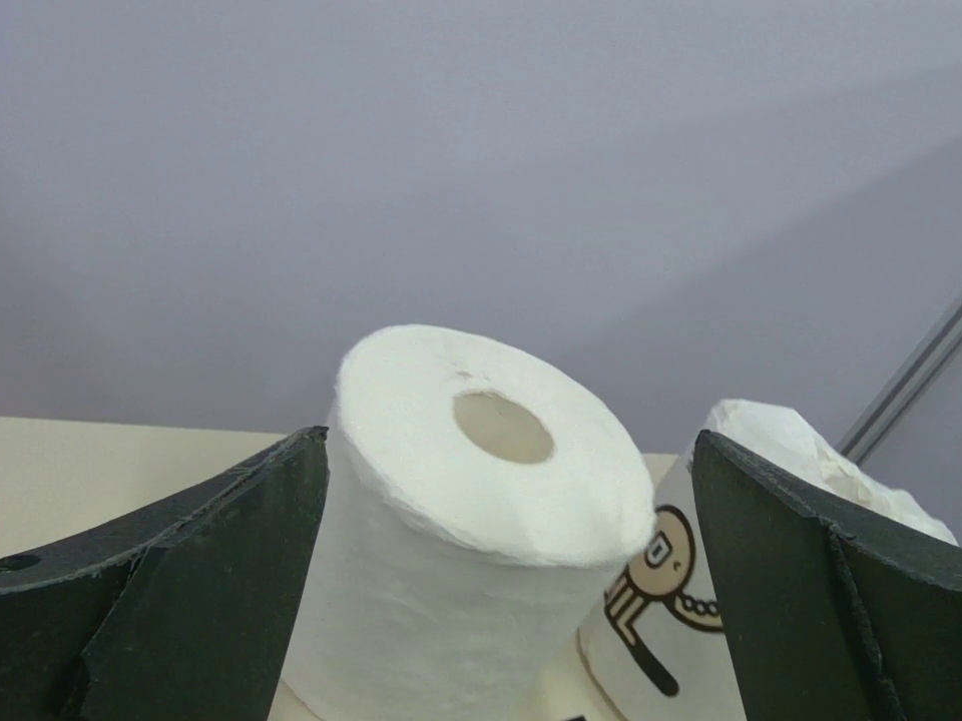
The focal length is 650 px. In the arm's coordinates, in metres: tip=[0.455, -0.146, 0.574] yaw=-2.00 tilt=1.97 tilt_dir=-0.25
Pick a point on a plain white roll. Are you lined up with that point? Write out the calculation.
Plain white roll: at (487, 522)
Going straight down, the gripper lands at: (454, 554)
Gap right in the picture ~ 0.007 m
Gap up in the picture ~ 0.012 m
Picture right, in the arm's axes = (cos(yaw), sin(yaw)) = (cos(-2.00), sin(-2.00)) = (-0.416, -0.909)
Picture up, in the arm's axes = (-sin(yaw), cos(yaw)) = (0.909, -0.416)
Move = gap right * picture right + gap up * picture up = 0.007 * (-0.416, -0.909) + 0.012 * (0.909, -0.416) = (0.008, -0.011) m
Goal = tip + move = (0.455, -0.146) + (0.008, -0.011) = (0.463, -0.157) m
Length of the move = sqrt(0.008**2 + (-0.011)**2) = 0.014 m
Lined up (within 0.02 m)? 0.014 < 0.02, so yes
